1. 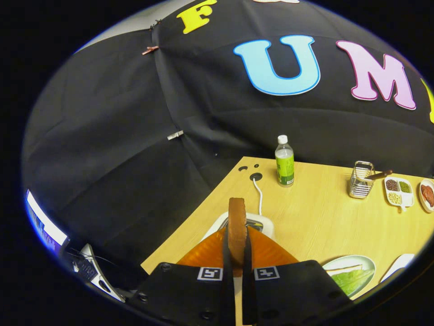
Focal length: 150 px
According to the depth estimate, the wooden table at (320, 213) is 35 cm from the camera.
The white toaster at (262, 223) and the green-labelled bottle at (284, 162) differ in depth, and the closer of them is the white toaster.
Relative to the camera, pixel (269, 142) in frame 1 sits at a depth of 67 cm.
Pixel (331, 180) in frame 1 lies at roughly 44 cm from the camera.
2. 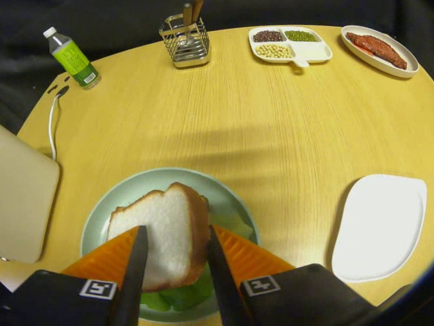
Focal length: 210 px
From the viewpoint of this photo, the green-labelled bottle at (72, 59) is 35 cm away.
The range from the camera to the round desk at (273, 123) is 28 cm.
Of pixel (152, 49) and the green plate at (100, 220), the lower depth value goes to the green plate at (100, 220).
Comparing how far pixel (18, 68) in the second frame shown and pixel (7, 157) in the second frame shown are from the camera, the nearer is pixel (7, 157) in the second frame shown.
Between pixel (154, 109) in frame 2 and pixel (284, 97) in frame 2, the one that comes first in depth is pixel (284, 97) in frame 2.
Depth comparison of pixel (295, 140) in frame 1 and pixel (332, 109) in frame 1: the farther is pixel (295, 140) in frame 1.
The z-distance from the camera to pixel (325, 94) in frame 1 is 38 cm.
